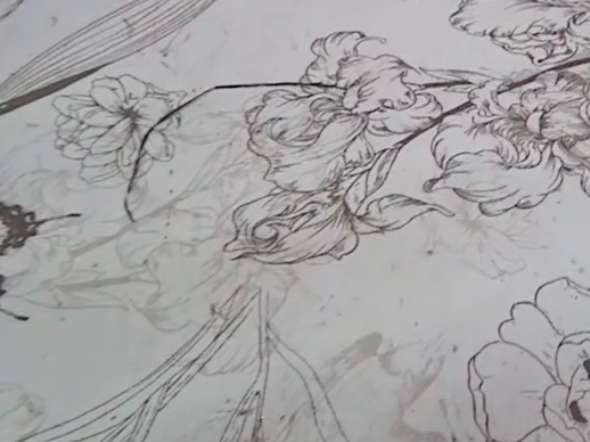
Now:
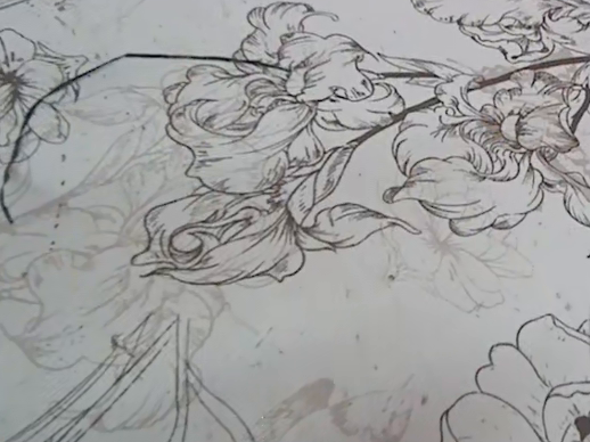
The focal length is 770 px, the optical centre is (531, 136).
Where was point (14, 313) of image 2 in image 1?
[139, 291]
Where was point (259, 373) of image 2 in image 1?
[322, 330]
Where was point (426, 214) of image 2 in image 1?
[459, 200]
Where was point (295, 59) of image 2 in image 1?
[350, 79]
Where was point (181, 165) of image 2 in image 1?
[260, 172]
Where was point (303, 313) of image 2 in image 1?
[357, 283]
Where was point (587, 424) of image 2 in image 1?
out of view
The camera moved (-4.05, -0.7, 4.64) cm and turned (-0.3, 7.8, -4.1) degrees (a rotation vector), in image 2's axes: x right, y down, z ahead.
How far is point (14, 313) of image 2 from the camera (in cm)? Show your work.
In image 1: (139, 291)
Lens distortion: small, but non-square pixels can throw off triangulation
Depth: about 22.5 cm
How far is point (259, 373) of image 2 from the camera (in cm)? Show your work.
In image 1: (322, 330)
Lens distortion: small, but non-square pixels can throw off triangulation
Depth: about 23.5 cm
